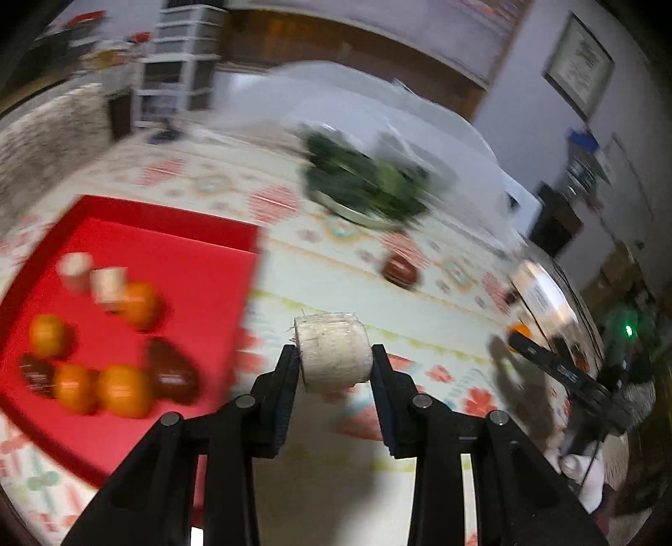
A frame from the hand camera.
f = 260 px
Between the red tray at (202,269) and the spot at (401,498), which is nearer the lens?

Going with the spot at (401,498).

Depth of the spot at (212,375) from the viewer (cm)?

It's roughly 15.8 centimeters from the lens.

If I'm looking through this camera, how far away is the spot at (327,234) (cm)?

The depth is 30.6 centimeters.

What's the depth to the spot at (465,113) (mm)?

Approximately 1079 millimeters.

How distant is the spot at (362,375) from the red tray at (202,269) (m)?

Close to 0.176 meters.

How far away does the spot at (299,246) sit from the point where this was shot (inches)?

10.9 inches.

